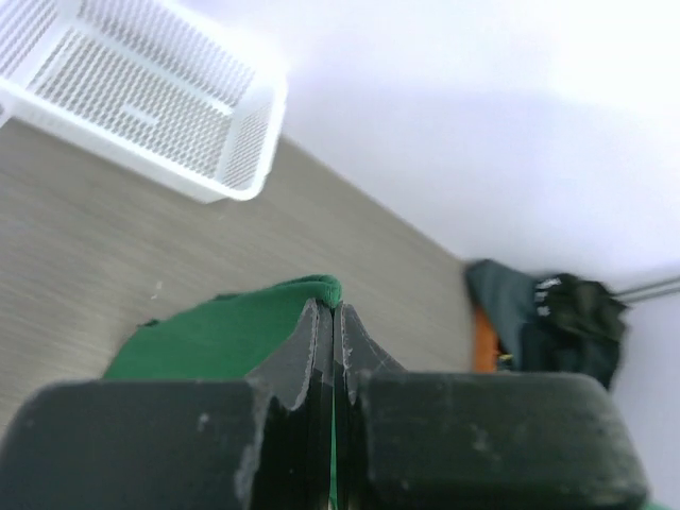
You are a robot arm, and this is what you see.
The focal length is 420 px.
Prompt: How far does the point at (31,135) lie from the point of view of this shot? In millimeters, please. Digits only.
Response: 515

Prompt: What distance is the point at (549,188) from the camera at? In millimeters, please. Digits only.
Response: 754

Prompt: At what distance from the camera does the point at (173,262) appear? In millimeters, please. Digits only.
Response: 570

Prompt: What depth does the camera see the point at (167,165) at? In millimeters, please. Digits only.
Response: 502

